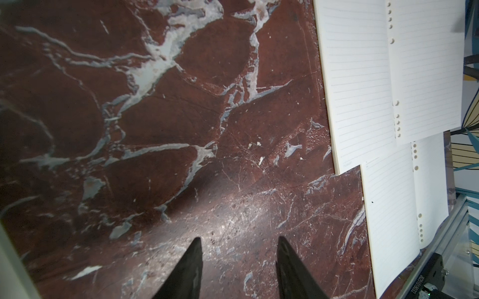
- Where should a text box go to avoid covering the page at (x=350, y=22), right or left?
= left
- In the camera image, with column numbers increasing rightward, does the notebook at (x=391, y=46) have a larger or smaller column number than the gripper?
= larger
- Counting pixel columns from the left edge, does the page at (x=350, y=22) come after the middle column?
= yes
